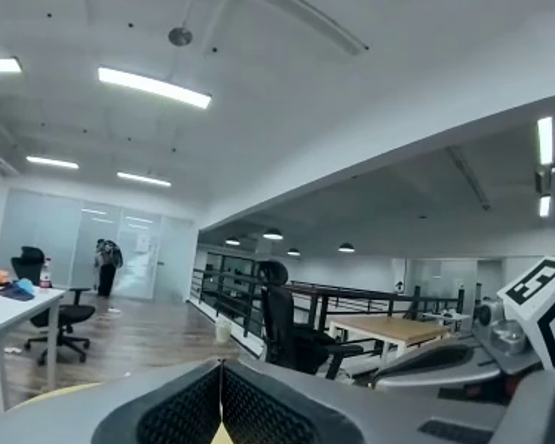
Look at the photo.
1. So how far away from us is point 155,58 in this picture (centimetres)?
Roughly 239.5 centimetres
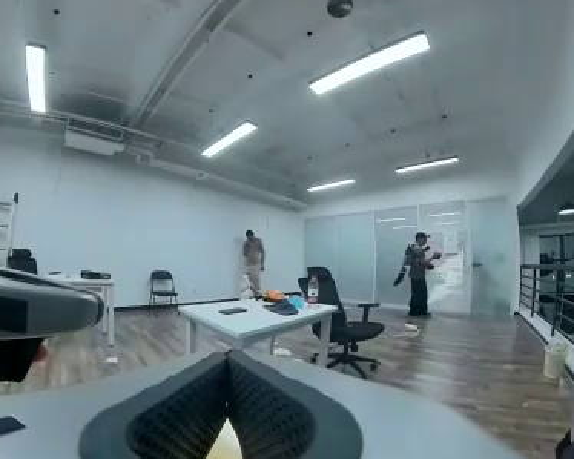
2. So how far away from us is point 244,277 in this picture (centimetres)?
Roughly 519.6 centimetres
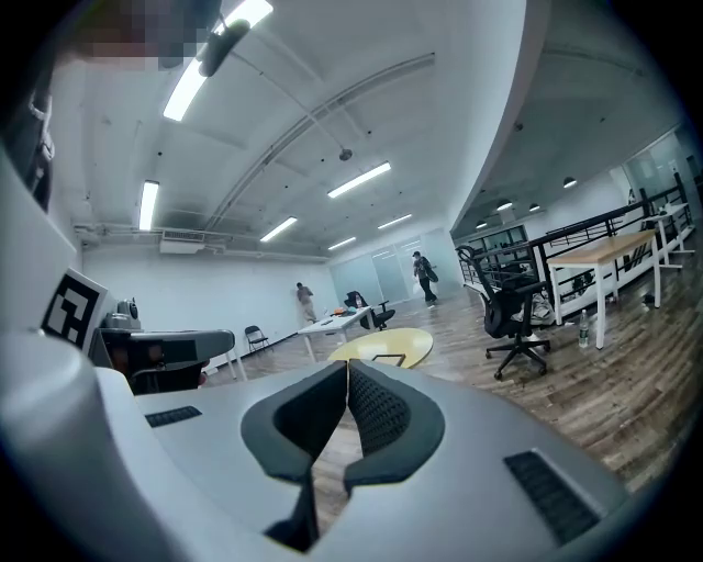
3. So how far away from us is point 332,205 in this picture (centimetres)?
Roughly 484.8 centimetres
